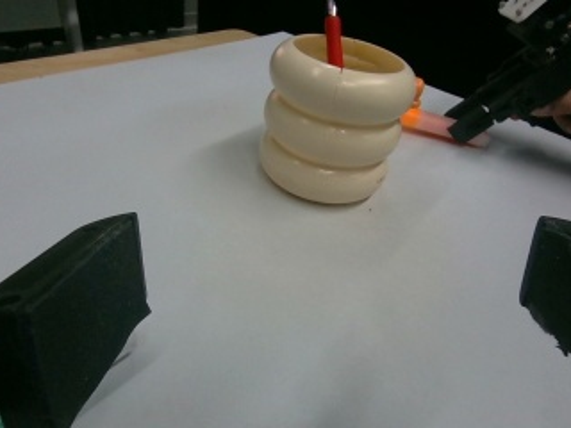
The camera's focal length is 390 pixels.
The width of the holder is 9.5 centimetres.
